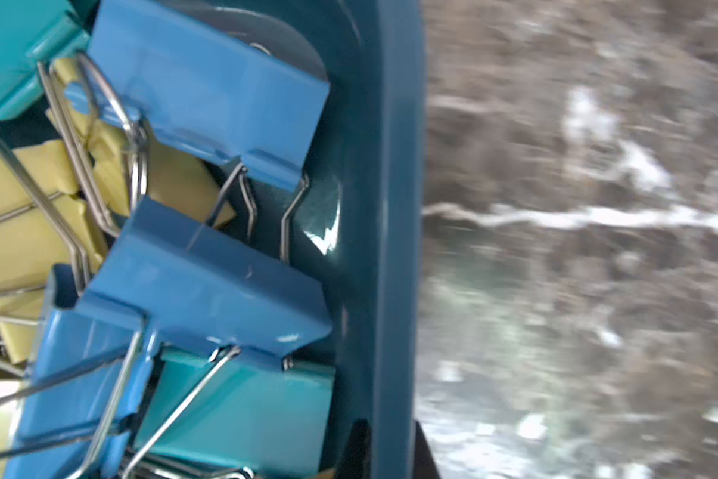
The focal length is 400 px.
**Question:** If the yellow binder clip at 12,252 drifted to the right in the image and the blue clip at 226,103 didn't move, would the two get closer horizontally? Answer in JSON.
**Answer:** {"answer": "yes"}

**Question:** If a spotlight crossed the photo starting at the right edge, would it light the yellow binder clip at 12,252 after or before lighting the centre? Answer in JSON.
**Answer:** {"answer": "after"}

**Question:** If a scanner read this picture from top to bottom, which of the blue clip at 226,103 or the yellow binder clip at 12,252 would get scanned last? Answer in JSON.
**Answer:** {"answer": "the yellow binder clip"}

